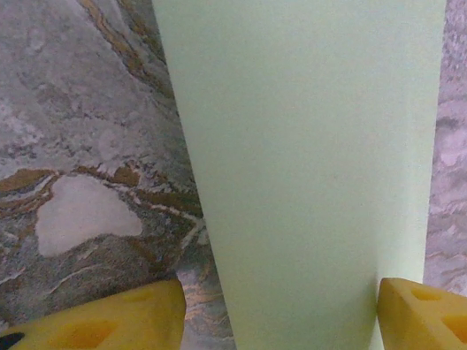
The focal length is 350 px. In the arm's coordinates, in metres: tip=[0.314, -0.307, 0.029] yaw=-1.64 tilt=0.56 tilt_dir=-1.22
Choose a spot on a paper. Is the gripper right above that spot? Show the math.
Paper: pixel (305, 133)
Going straight down, the gripper lands at: (279, 298)
Offset right in the picture ≈ 0.002 m
Offset up in the picture ≈ 0.045 m
Picture right, in the arm's axes = (cos(yaw), sin(yaw)) = (cos(-1.64), sin(-1.64)) = (-0.069, -0.998)
Picture up, in the arm's axes = (-sin(yaw), cos(yaw)) = (0.998, -0.069)
Move = offset right * picture right + offset up * picture up = 0.002 * (-0.069, -0.998) + 0.045 * (0.998, -0.069) = (0.045, -0.005) m
New position = tip + move = (0.314, -0.307) + (0.045, -0.005) = (0.359, -0.312) m
Length of the move = sqrt(0.045^2 + (-0.005)^2) = 0.045 m
Lined up (within 0.02 m)? 0.045 >= 0.02, so no
